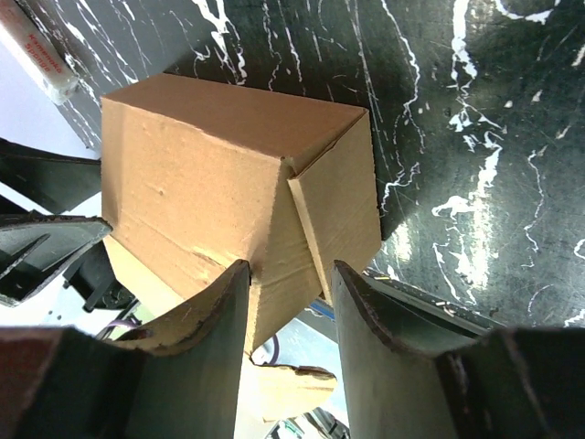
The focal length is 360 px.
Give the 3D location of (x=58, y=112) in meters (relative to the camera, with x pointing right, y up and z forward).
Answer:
(-0.410, 0.193, 0.612)

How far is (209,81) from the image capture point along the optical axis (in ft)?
0.72

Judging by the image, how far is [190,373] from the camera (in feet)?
0.21

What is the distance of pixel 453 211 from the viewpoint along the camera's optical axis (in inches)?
6.38

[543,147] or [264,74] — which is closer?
[543,147]

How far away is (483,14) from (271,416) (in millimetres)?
188

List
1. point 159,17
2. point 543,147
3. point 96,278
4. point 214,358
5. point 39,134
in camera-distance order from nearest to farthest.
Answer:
1. point 214,358
2. point 543,147
3. point 159,17
4. point 96,278
5. point 39,134

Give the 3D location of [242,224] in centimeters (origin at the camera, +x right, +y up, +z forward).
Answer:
(-2.3, 0.0, 15.2)

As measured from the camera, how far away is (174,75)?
24.7 centimetres

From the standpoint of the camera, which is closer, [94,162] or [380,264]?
[380,264]

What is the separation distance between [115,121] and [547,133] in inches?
8.83

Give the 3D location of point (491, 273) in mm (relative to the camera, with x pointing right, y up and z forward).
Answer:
(95, -24, 172)

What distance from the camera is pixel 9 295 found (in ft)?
0.76

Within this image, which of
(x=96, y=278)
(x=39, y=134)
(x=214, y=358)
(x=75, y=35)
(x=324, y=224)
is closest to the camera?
(x=214, y=358)

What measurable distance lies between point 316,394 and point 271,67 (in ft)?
0.54

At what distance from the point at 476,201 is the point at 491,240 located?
0.070ft

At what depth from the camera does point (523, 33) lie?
0.10 m

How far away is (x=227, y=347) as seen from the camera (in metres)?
0.10

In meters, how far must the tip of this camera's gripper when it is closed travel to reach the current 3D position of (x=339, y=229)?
0.03

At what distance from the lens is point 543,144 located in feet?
0.38

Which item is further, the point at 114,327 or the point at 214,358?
the point at 114,327

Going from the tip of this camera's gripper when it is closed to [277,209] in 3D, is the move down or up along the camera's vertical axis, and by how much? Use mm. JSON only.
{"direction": "up", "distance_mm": 25}

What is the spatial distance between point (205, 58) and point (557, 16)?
0.18 m

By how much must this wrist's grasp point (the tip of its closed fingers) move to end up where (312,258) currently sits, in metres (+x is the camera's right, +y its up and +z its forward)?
(0.009, 0.003, 0.019)

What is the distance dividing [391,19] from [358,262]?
118 mm

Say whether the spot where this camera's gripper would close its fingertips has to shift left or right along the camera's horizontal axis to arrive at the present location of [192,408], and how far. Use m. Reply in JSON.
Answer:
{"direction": "left", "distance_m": 0.018}

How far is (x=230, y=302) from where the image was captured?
103mm
